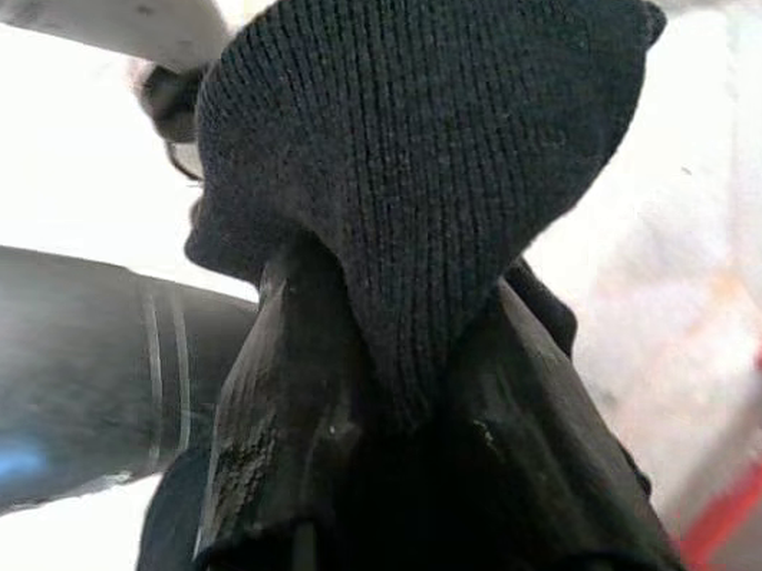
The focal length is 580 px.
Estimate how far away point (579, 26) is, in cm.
6.2
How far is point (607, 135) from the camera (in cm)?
6.2
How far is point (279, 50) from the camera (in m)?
0.065
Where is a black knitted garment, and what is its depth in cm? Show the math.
Location: (406, 115)
Edge pixels: (253, 23), (542, 228)
Size in the image = sqrt((542 - 253)**2 + (228 - 23)**2) = 354 px
Actual size ~ 3.9 cm
Depth = focal length * actual size / size in the image = 580 * 3.9 / 354 = 6.4 cm
